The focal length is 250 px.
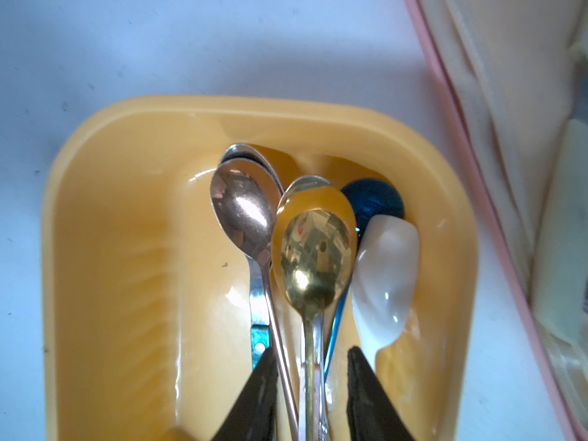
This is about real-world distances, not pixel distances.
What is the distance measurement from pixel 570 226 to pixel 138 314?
23.4 centimetres

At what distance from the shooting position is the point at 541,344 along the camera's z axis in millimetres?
133

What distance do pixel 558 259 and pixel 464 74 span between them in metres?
0.101

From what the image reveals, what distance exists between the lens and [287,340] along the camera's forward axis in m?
0.141

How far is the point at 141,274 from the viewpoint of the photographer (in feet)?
0.479

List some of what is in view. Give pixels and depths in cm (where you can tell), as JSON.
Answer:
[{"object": "translucent white plastic spoon", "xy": [384, 267]}, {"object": "shallow yellow plastic storage box", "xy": [261, 111]}, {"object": "shiny silver metal spoon", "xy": [246, 214], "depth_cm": 11.6}, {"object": "small gold-coloured metal spoon", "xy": [314, 252]}, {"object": "dark blue spoon", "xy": [373, 201]}]

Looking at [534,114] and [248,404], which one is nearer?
[248,404]

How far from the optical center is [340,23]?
0.136 m

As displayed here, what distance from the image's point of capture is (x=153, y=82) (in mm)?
156

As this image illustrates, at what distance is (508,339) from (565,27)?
15.3cm

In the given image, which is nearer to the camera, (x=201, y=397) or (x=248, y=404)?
(x=248, y=404)

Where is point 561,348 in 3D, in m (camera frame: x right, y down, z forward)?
(0.149, 0.066, 0.130)

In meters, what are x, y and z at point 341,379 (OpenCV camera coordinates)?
(0.029, 0.089, 0.148)

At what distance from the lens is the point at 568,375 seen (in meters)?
0.131

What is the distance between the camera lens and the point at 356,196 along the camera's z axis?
118 millimetres

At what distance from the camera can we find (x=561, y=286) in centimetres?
11.8

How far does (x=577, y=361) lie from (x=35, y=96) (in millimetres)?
359

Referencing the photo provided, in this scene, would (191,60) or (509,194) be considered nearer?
(509,194)
